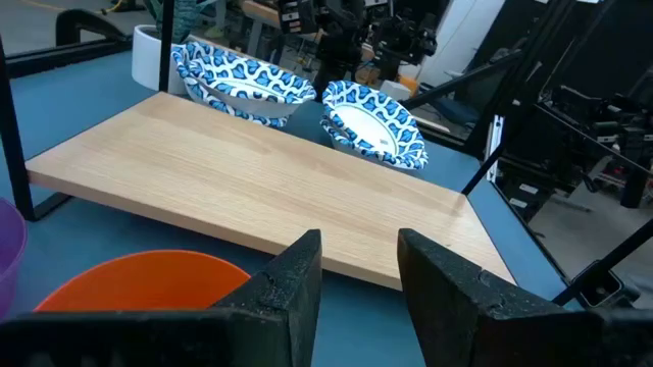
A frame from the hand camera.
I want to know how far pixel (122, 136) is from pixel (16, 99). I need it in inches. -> 7.7
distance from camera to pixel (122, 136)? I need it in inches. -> 11.8
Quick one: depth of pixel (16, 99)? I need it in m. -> 0.376
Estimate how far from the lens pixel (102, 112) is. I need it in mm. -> 414
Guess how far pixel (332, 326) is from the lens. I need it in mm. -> 264
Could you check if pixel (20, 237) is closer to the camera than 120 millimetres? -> Nope.
